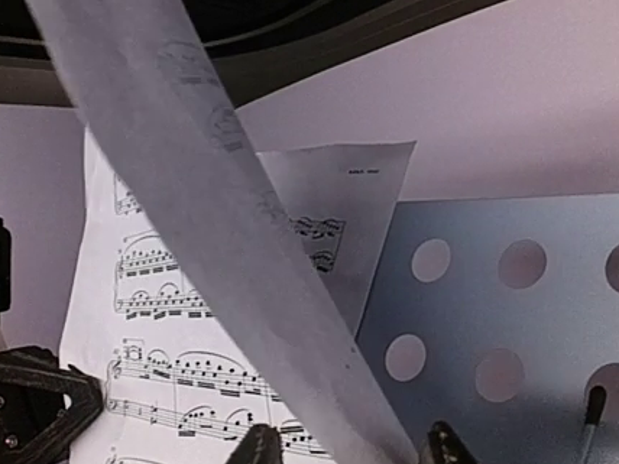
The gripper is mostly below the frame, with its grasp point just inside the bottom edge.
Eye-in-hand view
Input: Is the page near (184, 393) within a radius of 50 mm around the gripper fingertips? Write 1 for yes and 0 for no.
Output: 0
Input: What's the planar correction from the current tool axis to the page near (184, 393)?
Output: left by 61 mm, down by 53 mm
